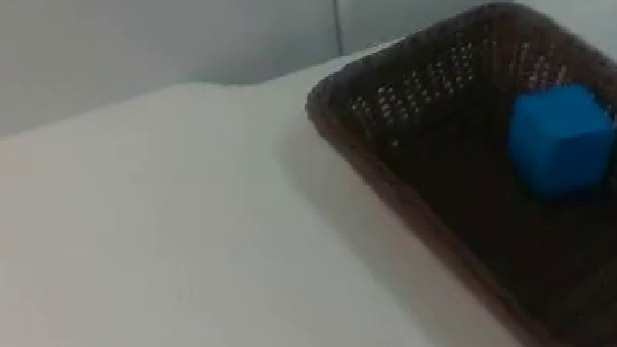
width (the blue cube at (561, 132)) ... 7.3 cm.
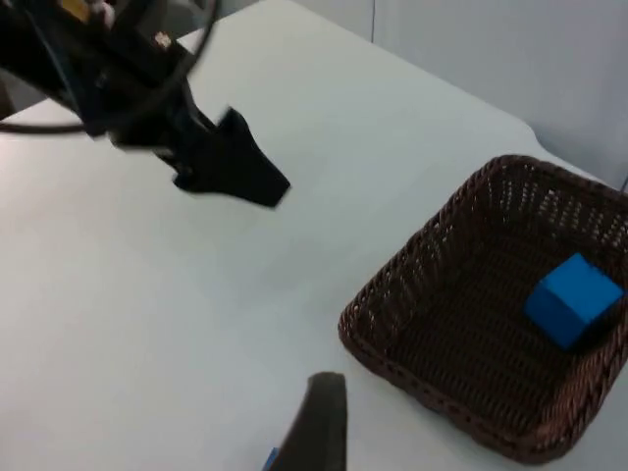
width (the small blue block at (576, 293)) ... 6.8 cm.
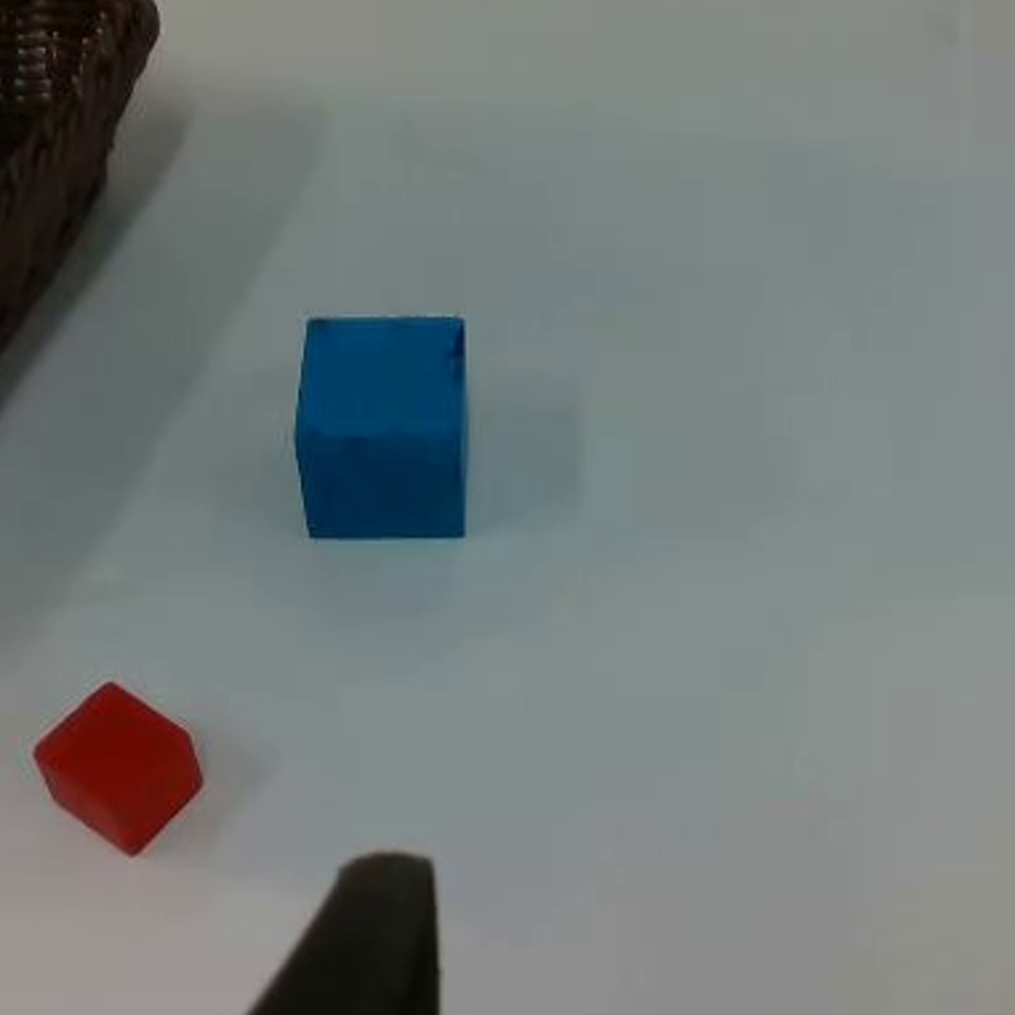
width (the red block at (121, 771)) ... 3.7 cm.
